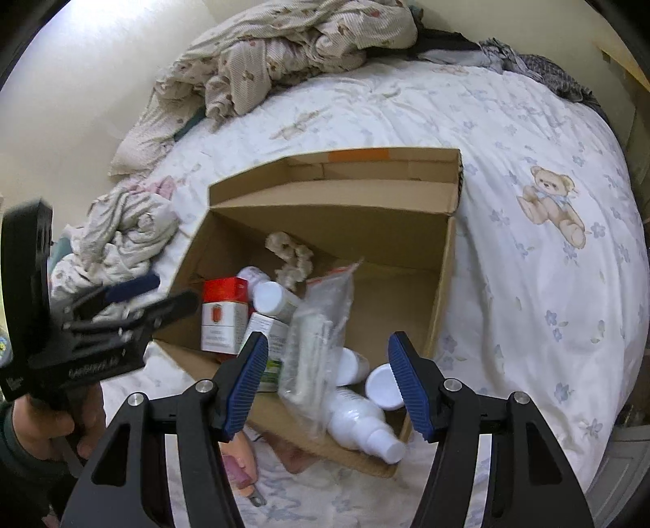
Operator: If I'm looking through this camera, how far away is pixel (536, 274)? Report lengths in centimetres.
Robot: 18.6 centimetres
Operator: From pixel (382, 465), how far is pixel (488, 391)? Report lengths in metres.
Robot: 0.128 metres
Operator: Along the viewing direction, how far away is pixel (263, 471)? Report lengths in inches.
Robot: 8.0 inches
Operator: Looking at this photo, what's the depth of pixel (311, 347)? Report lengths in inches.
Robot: 7.9 inches
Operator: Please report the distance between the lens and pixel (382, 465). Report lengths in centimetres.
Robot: 11.4 centimetres
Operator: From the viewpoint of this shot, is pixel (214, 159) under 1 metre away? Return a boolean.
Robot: true
